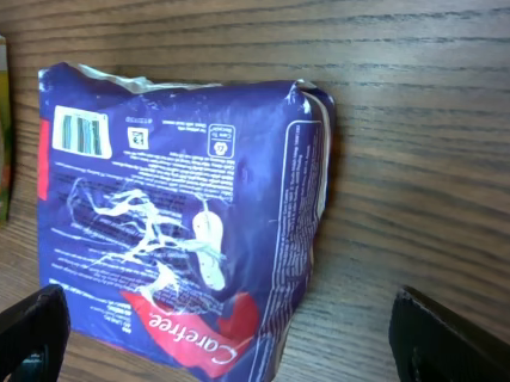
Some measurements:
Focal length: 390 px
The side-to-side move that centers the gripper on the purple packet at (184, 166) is 16 mm left.
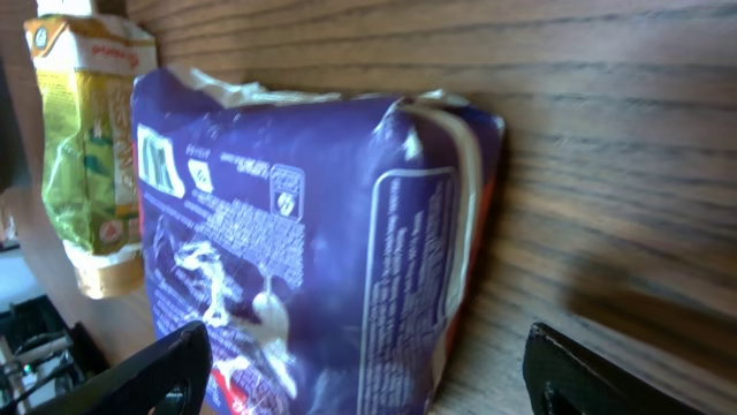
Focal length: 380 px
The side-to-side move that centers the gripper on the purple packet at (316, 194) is 11 mm left.
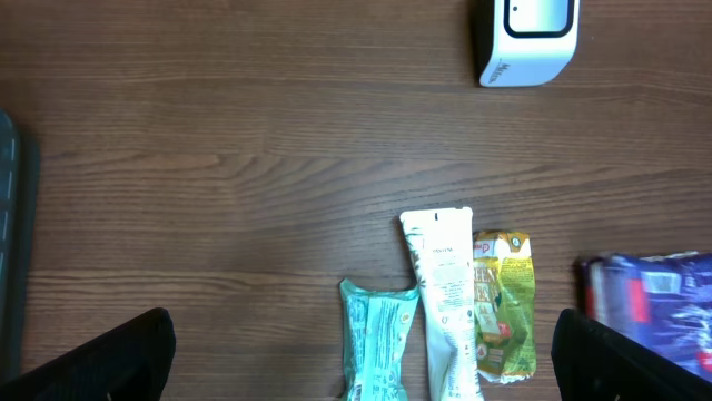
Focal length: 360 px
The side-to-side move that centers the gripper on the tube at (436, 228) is 78 mm right.
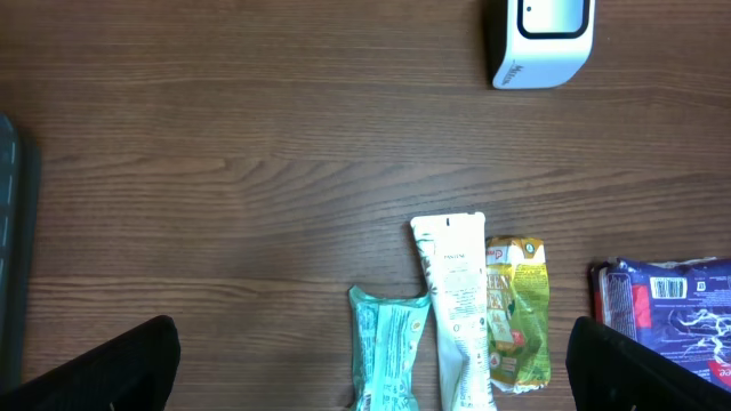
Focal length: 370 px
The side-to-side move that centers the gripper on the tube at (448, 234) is 78 mm right.
